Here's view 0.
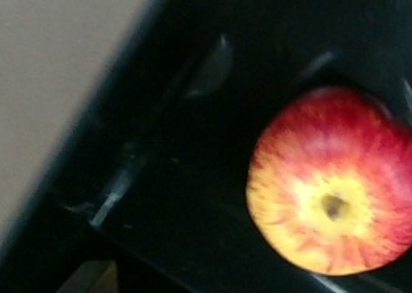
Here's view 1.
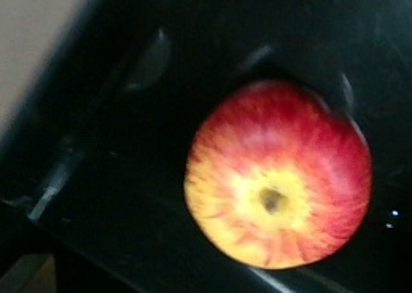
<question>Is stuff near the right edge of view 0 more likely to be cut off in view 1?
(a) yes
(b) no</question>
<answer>b</answer>
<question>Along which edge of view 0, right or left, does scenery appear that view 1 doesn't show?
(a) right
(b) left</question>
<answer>b</answer>
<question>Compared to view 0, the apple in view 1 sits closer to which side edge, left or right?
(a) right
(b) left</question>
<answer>b</answer>
